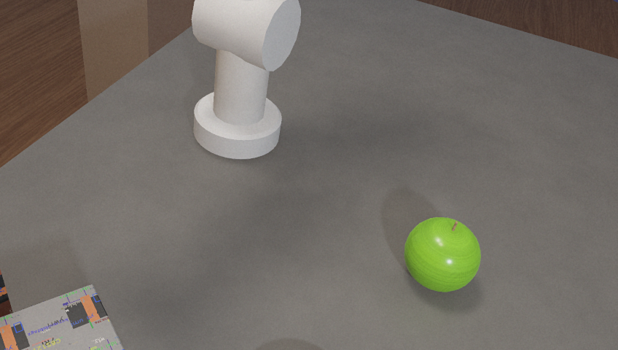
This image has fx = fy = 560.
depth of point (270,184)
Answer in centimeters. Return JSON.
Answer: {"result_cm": 61.6}
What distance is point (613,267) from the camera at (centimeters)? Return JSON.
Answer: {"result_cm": 60.4}
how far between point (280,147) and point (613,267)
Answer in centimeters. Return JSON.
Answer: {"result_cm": 39.3}
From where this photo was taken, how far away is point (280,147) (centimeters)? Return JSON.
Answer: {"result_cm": 67.0}
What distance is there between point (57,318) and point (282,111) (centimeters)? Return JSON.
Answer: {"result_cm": 42.0}
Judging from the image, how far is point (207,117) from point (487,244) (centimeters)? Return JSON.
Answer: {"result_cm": 33.9}
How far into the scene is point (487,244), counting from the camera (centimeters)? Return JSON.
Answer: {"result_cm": 59.9}
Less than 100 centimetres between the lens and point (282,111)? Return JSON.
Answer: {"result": true}
